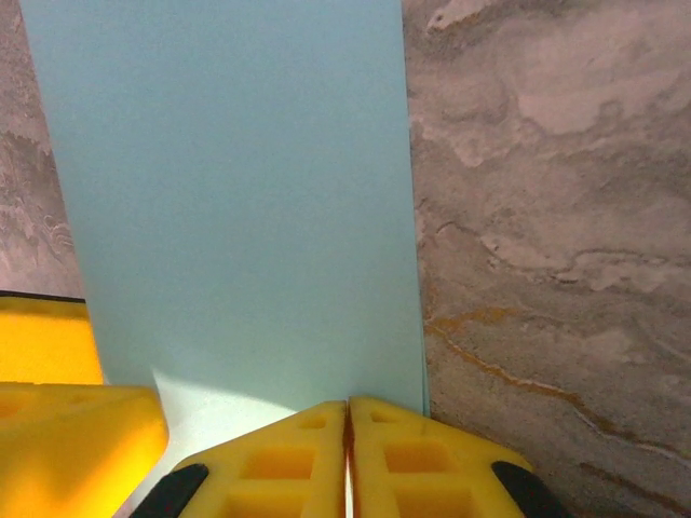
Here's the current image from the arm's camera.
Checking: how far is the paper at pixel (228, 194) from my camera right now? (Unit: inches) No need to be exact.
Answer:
4 inches
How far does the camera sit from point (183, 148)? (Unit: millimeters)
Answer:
94 millimeters
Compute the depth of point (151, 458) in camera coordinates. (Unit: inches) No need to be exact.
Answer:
4 inches
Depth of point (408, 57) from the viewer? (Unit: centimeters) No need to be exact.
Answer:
7 centimeters
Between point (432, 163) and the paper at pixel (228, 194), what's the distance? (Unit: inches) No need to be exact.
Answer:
2 inches
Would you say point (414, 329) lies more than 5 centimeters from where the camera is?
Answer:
Yes
